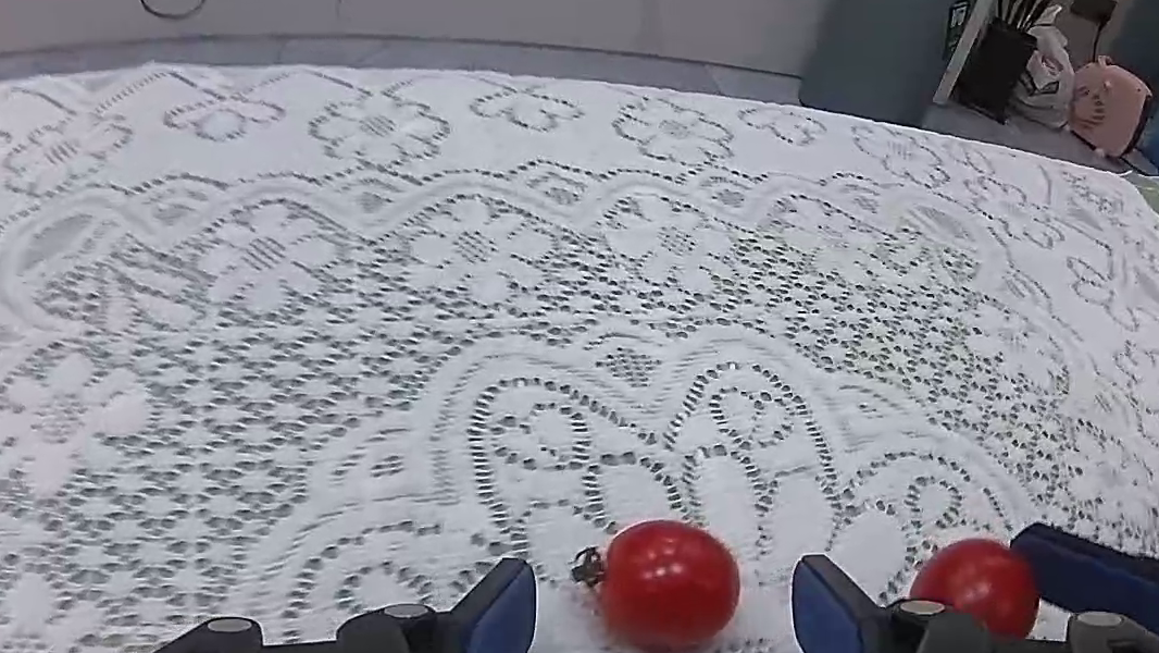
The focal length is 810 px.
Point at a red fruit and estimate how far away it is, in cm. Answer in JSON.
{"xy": [668, 586], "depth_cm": 17.6}
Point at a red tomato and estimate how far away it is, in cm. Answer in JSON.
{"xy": [982, 580], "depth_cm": 16.5}
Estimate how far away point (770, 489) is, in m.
0.23
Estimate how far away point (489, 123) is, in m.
0.34
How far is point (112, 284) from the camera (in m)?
0.22
